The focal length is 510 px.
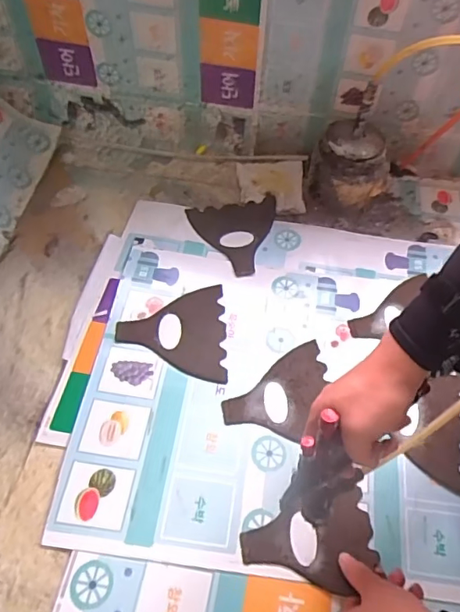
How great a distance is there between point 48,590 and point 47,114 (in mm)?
663

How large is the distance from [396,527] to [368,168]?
1.469 feet

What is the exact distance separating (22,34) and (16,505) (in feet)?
2.017

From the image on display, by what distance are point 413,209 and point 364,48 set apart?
258mm

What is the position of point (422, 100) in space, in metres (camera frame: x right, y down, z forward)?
(0.283, -0.302, 0.703)

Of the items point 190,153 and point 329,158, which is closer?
point 329,158

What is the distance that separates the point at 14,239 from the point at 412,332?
57.1 centimetres

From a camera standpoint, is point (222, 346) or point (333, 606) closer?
point (333, 606)

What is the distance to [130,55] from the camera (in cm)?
71.1

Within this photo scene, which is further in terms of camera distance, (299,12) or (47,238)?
(47,238)

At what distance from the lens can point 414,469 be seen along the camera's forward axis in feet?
1.887

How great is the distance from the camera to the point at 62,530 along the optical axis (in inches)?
21.18

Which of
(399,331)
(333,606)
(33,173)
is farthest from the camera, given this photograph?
(33,173)

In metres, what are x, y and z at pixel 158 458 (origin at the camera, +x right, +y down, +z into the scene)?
(-0.077, 0.166, 0.578)

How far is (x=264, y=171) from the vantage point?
2.610ft

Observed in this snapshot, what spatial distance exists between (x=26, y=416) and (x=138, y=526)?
0.591 ft

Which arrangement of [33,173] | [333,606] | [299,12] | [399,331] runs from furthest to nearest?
[33,173], [299,12], [333,606], [399,331]

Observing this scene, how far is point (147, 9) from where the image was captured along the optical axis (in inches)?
25.40

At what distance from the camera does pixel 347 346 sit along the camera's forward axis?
0.657 metres

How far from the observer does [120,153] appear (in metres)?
0.815

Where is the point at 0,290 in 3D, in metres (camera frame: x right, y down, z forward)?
(-0.300, -0.023, 0.686)

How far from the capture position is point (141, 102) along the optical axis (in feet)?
2.543

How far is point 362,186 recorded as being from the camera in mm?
700
